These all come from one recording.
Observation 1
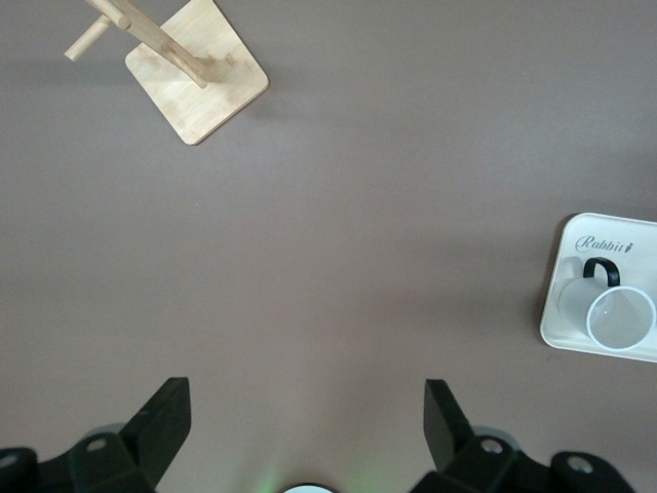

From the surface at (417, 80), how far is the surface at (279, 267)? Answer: 0.356 m
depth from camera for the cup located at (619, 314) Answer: 0.604 m
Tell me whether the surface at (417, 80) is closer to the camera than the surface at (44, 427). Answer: yes
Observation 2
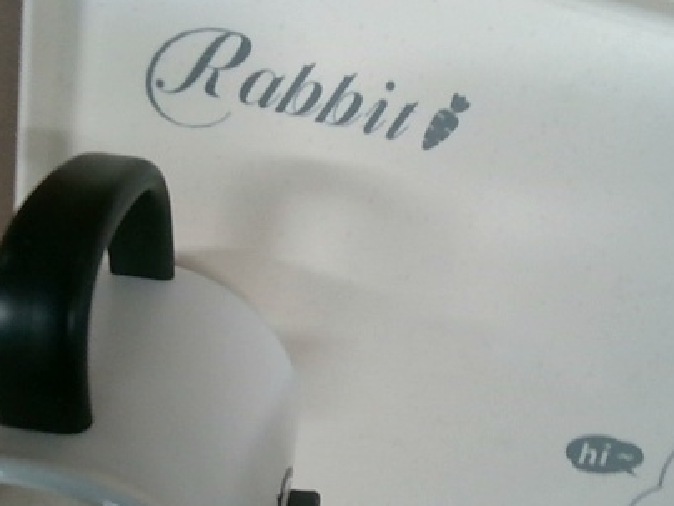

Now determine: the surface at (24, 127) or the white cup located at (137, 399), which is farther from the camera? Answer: the surface at (24, 127)
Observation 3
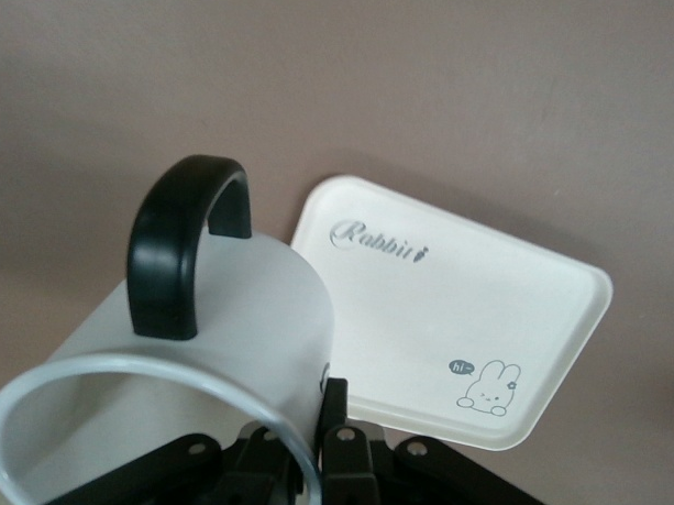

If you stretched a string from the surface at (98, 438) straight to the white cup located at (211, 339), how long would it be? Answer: 0.077 m
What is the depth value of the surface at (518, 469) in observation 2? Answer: 0.222 m
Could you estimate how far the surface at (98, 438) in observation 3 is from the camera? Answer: 0.149 m
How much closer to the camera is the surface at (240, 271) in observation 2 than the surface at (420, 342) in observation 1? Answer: 0.461 m
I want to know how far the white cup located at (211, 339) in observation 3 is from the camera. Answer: 0.111 m
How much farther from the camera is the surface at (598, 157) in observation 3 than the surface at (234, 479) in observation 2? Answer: 0.245 m
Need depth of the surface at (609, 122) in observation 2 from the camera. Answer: 0.180 m
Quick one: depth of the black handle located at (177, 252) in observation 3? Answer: 0.101 m
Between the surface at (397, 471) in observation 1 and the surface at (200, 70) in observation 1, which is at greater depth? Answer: the surface at (397, 471) in observation 1
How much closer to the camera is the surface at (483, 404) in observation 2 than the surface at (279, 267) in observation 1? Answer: 0.431 m
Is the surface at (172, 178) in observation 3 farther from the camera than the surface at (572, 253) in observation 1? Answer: no
